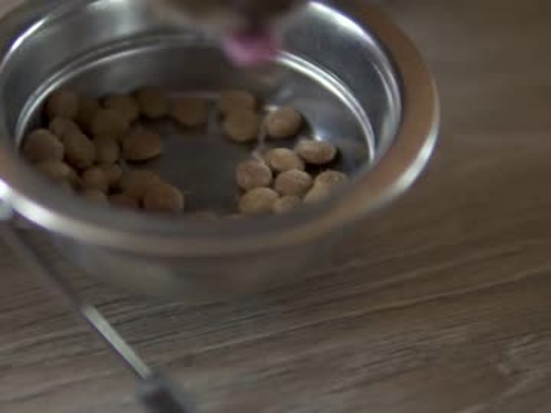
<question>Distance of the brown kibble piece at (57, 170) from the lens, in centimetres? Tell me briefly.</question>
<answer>The brown kibble piece at (57, 170) appears at a camera distance of 41.7 cm.</answer>
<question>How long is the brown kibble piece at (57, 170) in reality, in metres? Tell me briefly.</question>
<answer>Judging from the image, the brown kibble piece at (57, 170) is about 0.012 m long.</answer>
